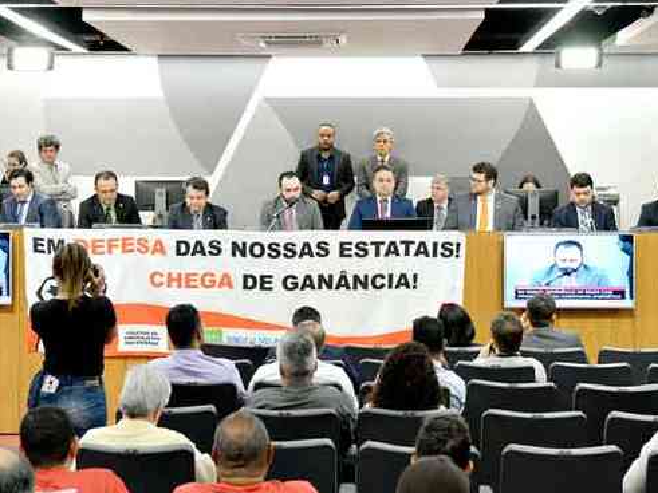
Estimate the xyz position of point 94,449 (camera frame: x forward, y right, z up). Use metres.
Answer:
(4.29, -0.83, -0.72)

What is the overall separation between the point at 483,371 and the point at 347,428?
3.76 ft

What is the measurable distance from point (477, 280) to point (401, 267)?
22.6 inches

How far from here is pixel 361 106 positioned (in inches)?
587

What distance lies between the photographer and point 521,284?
8806 millimetres

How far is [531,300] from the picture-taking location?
7.17 m

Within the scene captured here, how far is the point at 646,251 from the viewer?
8889 mm

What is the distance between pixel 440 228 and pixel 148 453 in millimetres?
7124

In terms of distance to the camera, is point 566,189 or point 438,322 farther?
point 566,189

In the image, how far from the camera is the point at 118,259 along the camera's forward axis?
874 cm

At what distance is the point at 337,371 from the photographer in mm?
5860

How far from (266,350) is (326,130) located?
5.66m

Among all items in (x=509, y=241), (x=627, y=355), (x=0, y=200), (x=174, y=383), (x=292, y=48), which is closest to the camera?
(x=174, y=383)

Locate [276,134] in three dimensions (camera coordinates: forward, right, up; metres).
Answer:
(14.93, -0.64, 1.38)

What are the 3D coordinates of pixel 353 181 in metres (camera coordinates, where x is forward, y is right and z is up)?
(13.27, 0.26, 0.71)

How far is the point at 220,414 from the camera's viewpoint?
560 centimetres

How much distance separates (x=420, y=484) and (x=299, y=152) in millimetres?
12402

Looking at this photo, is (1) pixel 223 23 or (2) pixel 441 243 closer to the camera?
(2) pixel 441 243

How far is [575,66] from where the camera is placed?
13993mm

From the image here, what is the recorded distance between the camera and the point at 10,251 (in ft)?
28.6

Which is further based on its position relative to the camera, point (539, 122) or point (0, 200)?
point (539, 122)

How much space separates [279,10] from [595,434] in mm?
6604

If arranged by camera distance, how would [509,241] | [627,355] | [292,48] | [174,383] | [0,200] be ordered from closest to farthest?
[174,383] < [627,355] < [509,241] < [0,200] < [292,48]
